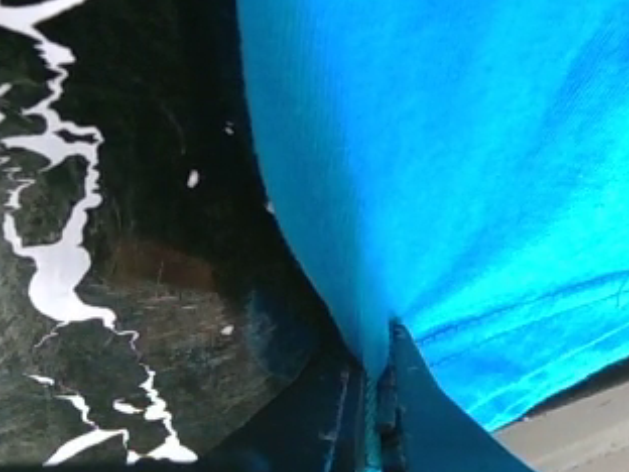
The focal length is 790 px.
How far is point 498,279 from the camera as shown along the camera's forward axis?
0.485 ft

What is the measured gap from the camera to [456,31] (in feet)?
0.325

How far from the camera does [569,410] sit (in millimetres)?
244

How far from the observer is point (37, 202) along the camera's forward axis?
9.8 centimetres

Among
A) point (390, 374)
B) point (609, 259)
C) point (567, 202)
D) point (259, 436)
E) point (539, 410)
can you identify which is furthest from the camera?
point (539, 410)

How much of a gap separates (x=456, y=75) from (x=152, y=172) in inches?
1.65

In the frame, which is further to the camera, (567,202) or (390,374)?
(567,202)

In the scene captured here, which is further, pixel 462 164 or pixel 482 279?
pixel 482 279

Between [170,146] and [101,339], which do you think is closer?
[170,146]

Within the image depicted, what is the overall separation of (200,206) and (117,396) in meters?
0.048

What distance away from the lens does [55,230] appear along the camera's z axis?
0.103m

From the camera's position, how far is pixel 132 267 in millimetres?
114

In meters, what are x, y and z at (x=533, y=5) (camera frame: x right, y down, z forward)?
(0.029, -0.030, 0.101)

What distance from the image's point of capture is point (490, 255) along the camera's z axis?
141 mm

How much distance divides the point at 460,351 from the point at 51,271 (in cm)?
8.8

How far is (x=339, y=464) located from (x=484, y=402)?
0.107m

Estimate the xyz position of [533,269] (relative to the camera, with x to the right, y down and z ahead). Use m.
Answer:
(0.043, 0.007, 0.151)

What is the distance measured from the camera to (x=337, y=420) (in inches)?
3.67

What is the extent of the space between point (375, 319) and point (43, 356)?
0.053m

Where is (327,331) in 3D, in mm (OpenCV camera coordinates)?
(3, 18, 149)

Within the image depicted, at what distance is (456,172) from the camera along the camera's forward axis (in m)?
0.121

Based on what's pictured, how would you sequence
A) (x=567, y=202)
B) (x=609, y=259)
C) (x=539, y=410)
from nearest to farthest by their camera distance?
(x=567, y=202) → (x=609, y=259) → (x=539, y=410)
